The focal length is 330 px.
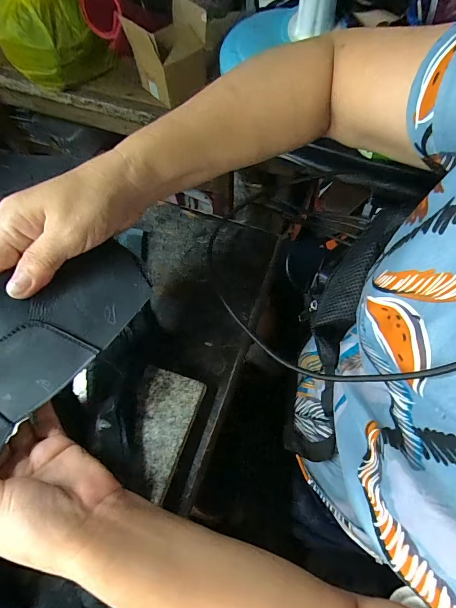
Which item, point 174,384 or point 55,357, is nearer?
point 55,357

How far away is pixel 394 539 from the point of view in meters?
0.203

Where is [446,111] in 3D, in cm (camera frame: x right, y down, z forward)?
(13.8, -12.0, 20.5)

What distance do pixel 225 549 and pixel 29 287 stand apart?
230mm

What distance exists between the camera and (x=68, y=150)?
119.6 centimetres

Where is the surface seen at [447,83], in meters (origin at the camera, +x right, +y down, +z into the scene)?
(0.135, -0.134, 0.201)

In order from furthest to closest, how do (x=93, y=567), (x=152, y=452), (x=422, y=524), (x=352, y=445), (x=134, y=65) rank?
(x=134, y=65) → (x=152, y=452) → (x=352, y=445) → (x=93, y=567) → (x=422, y=524)

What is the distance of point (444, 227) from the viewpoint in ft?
0.678

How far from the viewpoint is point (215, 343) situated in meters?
0.356

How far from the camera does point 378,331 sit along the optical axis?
0.258m

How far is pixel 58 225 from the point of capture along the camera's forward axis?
0.223m

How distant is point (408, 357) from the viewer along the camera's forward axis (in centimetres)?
22.5

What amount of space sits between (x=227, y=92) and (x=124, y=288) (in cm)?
17.3

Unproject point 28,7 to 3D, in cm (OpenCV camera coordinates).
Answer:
(-44.1, -65.7, 78.6)

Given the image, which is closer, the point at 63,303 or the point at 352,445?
the point at 63,303

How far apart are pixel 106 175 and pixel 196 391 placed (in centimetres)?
19.8

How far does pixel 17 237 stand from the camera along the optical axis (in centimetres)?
22.5

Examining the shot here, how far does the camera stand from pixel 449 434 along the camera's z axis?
0.630 ft

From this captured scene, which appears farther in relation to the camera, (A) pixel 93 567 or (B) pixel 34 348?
(B) pixel 34 348

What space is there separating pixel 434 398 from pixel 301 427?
0.791 ft

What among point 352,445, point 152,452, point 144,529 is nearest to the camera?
point 144,529

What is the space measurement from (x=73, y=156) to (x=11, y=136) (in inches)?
8.61

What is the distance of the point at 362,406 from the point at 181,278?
23.4cm
